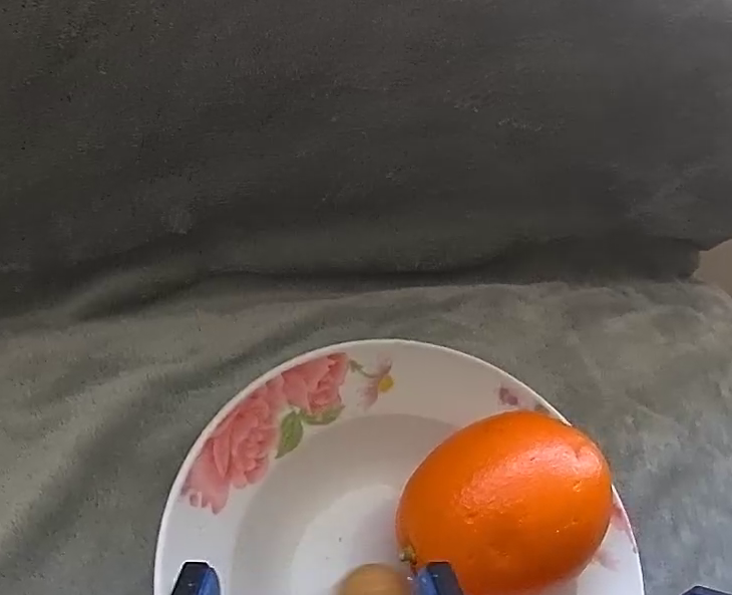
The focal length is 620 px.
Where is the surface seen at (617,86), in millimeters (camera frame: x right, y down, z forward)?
(107, -94, 240)

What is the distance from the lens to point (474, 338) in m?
0.282

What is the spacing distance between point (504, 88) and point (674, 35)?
82mm

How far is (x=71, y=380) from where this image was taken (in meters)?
0.205

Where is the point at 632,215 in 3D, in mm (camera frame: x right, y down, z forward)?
(148, -51, 323)

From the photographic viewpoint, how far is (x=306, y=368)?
209mm

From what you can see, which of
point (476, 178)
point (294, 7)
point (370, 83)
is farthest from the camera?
point (476, 178)

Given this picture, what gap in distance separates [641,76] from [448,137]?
92 mm

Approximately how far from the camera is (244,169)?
8.78 inches

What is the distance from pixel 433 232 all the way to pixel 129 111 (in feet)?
0.496

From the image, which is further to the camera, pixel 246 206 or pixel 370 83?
pixel 246 206

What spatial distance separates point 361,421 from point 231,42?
0.137 metres

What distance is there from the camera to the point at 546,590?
174 millimetres

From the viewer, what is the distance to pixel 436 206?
0.904ft

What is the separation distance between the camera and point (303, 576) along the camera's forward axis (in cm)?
19.0

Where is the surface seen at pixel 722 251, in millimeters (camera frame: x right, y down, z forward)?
(288, -50, 442)

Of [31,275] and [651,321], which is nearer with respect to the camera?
[31,275]

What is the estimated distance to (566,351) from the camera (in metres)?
0.298

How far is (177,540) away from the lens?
6.31 inches

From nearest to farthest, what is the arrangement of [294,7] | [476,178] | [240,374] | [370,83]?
[294,7]
[370,83]
[240,374]
[476,178]

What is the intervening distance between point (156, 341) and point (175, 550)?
9.2 centimetres

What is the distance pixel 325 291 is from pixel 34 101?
152mm

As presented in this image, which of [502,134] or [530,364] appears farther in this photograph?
[530,364]
